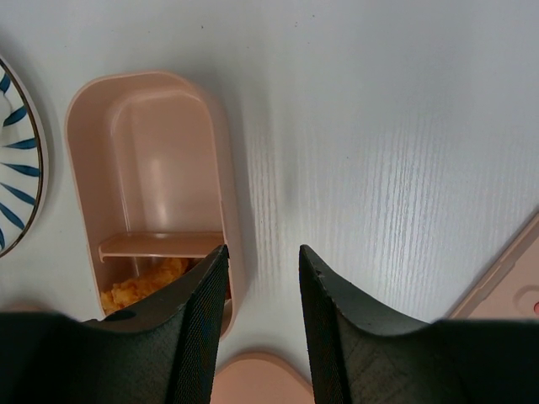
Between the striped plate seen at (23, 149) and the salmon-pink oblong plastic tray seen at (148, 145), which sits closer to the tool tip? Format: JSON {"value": "salmon-pink oblong plastic tray"}
